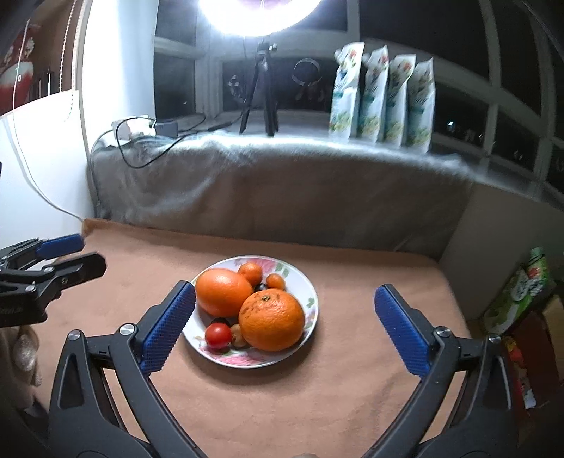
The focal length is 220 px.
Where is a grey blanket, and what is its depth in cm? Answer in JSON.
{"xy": [298, 190], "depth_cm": 32.9}
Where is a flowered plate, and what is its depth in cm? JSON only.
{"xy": [245, 358], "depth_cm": 20.1}
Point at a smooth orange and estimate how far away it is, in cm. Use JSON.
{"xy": [271, 317], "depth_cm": 19.7}
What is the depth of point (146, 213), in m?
0.378
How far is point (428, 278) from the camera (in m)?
0.312
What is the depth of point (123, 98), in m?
0.435
